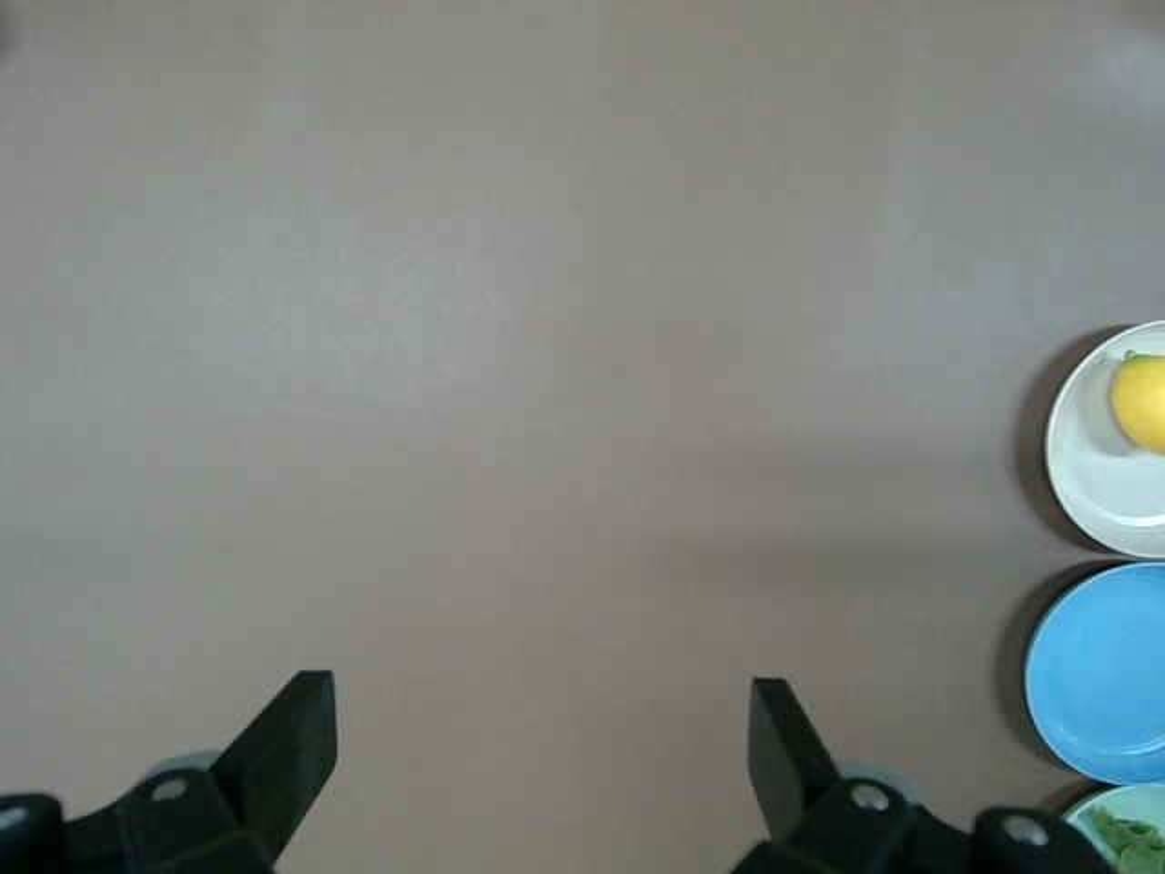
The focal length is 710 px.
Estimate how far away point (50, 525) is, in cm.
59.2
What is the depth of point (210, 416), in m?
0.584
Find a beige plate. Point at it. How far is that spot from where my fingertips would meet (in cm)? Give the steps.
Where the fingertips would meet: at (543, 711), depth ≈ 16.4 cm
Beige plate: at (1093, 474), depth ≈ 57.0 cm
Ahead = object depth − fingertip depth = 57.0 − 16.4 = 40.6 cm
Right of the fingertips ≈ 42.2 cm
Down from the fingertips ≈ -3.8 cm
Distance = √(ahead² + right² + down²) = √(40.6² + 42.2² + (-3.8)²) = 58.7 cm
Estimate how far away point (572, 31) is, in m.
0.559
